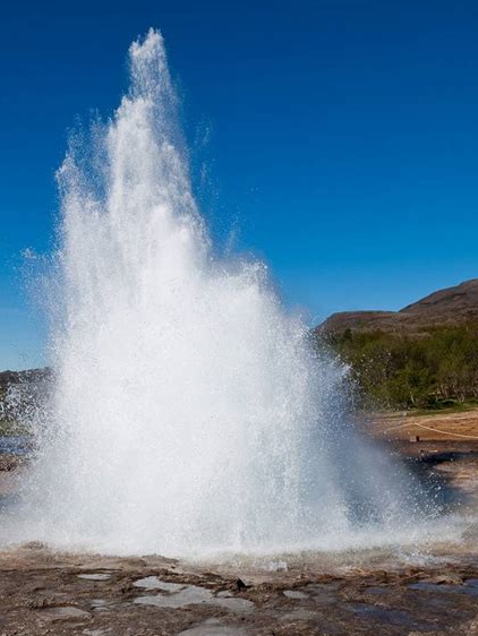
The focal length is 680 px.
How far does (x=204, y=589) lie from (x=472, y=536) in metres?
5.76

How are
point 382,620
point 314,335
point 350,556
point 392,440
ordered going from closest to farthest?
point 382,620 < point 350,556 < point 314,335 < point 392,440

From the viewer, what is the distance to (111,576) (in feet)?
30.3

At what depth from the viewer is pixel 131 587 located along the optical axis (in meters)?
8.65

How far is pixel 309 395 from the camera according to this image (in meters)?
14.3

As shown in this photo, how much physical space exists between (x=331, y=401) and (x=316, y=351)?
51.5 inches

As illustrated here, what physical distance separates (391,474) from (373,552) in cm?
1088

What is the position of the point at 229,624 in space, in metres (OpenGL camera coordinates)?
(-0.10, -3.24, -7.17)

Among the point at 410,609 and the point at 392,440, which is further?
the point at 392,440

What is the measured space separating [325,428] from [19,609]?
8615 mm

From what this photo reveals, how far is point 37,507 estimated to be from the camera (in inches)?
589

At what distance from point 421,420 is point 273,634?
42594 mm

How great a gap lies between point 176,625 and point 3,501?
12.8 meters

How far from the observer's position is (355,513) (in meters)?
14.0

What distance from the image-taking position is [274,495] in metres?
12.4

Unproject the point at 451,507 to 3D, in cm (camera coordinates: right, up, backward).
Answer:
(486, -435, -1555)

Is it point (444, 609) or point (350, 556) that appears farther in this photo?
point (350, 556)

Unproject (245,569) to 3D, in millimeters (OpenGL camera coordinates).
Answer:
(89, -3599, -9665)

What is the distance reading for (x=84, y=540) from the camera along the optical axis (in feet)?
38.7

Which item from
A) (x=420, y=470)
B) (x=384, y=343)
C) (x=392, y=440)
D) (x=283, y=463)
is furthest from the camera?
(x=384, y=343)

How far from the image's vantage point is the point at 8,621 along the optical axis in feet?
24.0

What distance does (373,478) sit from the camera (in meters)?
19.2

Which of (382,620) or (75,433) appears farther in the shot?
(75,433)
